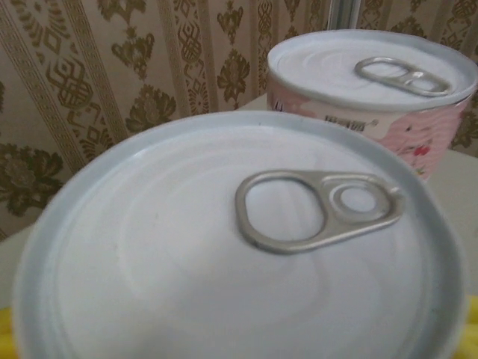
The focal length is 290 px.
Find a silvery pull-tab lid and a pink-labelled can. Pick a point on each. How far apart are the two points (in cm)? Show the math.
Silvery pull-tab lid: at (417, 81), depth ≈ 9.8 cm
Pink-labelled can: at (400, 89), depth ≈ 9.4 cm
Offset in the image plane ≈ 0.9 cm
Depth offset = 9.8 − 9.4 = 0.4 cm
Total distance = √(offset in the image plane² + depth offset²) = √(0.9² + 0.4²) = 1.0 cm
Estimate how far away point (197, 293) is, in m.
0.065
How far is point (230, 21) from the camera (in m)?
0.368
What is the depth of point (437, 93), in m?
0.091
